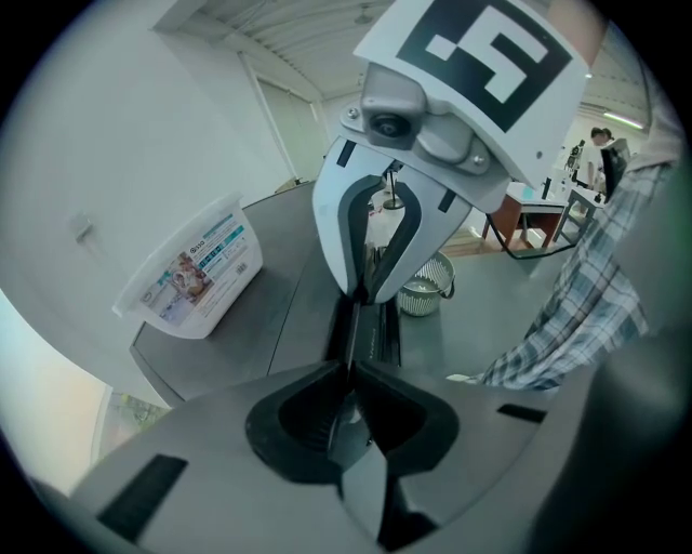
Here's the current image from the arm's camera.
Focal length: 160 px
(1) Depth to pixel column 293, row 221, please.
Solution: The depth is 279 millimeters.
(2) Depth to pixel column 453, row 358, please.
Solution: The depth is 748 millimeters.
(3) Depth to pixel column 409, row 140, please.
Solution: The depth is 66 millimeters.
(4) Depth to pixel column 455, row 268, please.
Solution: The depth is 1120 millimeters.
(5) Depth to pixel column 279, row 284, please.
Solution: The depth is 171 millimeters.
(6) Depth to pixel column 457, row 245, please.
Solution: The depth is 1386 millimeters.
